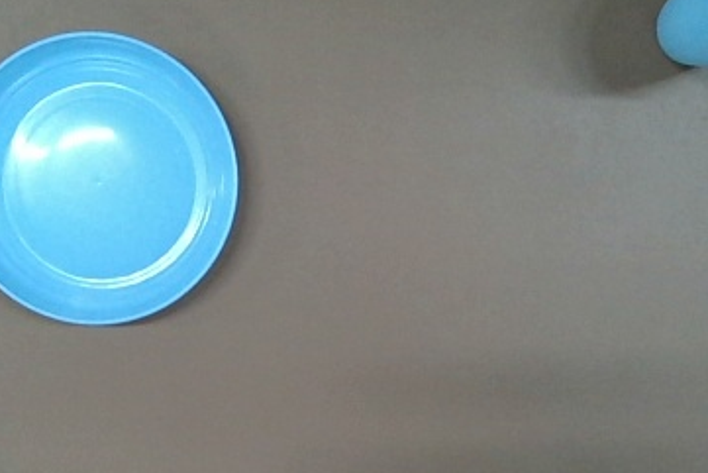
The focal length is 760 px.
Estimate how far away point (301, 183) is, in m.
0.55
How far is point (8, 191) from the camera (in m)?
0.54
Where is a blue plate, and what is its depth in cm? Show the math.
Position in the image: (93, 173)
Edge pixels: (93, 34), (93, 322)
Size in the image = 322 - 34 = 288 px
Physical size ≈ 20.0 cm
Distance = focal length × physical size / size in the image = 760 × 20.0 / 288 = 52.8 cm
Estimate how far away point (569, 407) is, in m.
0.56
